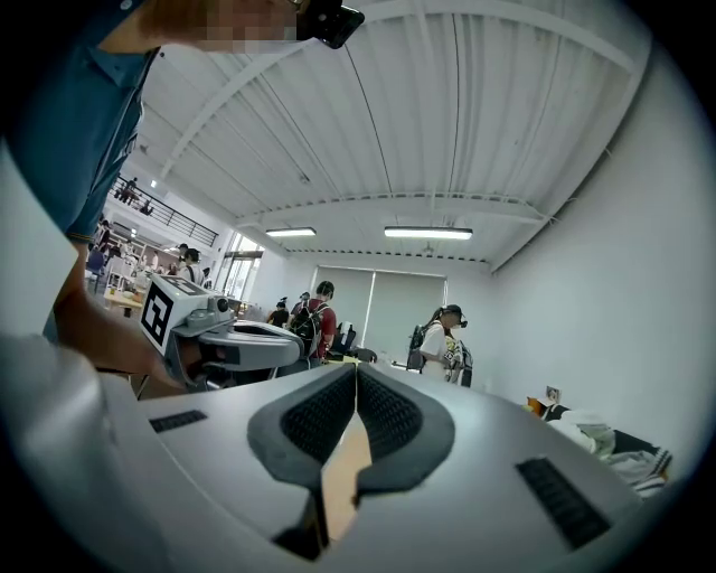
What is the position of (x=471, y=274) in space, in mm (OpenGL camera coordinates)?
(2421, 177, -3271)

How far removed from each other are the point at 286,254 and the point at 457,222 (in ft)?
14.626

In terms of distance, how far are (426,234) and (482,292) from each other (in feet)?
7.192

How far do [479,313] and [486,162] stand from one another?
2.876 meters

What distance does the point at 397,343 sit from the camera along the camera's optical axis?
3.563 metres

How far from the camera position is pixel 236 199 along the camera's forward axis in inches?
98.76

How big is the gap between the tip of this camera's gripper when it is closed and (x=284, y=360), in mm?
126

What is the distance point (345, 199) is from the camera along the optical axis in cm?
226.2

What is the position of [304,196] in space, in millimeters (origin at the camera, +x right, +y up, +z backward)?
(-820, 1293, -2297)

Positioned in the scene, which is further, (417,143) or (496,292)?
(496,292)

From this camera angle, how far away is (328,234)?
3.432m

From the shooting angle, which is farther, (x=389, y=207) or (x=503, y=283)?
(x=503, y=283)

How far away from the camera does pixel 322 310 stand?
5.146ft

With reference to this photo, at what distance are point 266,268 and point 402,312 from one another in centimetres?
437.0

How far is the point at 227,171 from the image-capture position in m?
1.800

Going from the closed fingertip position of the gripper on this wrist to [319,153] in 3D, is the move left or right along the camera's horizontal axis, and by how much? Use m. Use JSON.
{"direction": "left", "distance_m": 0.430}

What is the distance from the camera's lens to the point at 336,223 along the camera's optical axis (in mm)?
2929

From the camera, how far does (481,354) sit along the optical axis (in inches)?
110.89

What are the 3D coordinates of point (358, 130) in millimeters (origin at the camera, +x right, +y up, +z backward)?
(-11, 1389, -1228)

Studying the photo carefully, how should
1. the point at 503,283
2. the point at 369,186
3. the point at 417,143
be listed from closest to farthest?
the point at 417,143, the point at 369,186, the point at 503,283

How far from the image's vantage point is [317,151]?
1509mm

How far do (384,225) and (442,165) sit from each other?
4.684 feet

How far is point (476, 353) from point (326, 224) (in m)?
3.899

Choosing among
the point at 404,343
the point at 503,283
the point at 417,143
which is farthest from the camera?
the point at 404,343

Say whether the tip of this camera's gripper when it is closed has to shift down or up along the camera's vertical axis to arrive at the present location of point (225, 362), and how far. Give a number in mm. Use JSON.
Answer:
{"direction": "down", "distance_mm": 37}

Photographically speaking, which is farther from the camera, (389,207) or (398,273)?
(398,273)

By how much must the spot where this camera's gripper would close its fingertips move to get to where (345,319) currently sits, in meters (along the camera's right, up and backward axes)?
(-0.350, -0.840, -3.940)
